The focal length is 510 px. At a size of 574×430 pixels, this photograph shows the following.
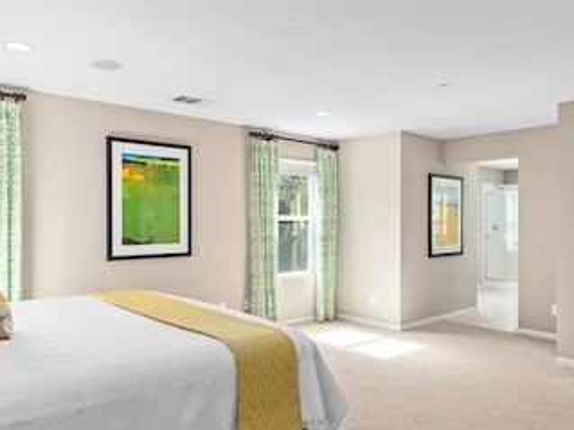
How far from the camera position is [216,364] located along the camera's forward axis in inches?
87.4

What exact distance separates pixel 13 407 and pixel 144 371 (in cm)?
51

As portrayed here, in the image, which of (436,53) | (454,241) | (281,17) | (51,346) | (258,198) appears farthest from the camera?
(454,241)

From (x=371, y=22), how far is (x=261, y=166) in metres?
3.05

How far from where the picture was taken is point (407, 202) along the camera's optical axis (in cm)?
626

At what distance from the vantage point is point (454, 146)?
6846 mm

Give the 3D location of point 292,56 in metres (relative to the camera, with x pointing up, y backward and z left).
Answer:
(1.04, -3.43, -0.03)

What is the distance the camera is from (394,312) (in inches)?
243

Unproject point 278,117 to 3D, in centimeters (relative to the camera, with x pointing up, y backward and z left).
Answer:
(100, -536, 11)

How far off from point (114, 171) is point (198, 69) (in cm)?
144

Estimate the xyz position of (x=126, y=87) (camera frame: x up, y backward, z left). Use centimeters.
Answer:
(103, -410, 130)

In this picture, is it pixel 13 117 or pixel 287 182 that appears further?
pixel 287 182

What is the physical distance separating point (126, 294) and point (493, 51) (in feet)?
9.89

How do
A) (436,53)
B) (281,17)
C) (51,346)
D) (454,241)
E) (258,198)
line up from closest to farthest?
(51,346) → (281,17) → (436,53) → (258,198) → (454,241)

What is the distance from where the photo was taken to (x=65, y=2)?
100 inches

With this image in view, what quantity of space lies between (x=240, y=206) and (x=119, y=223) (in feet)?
4.86

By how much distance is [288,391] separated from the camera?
8.02 ft

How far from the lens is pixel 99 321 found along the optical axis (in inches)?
111

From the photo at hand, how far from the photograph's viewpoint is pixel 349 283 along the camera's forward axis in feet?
22.0

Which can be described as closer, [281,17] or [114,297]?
[281,17]

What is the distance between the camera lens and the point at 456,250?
710cm

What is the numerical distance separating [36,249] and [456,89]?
370cm
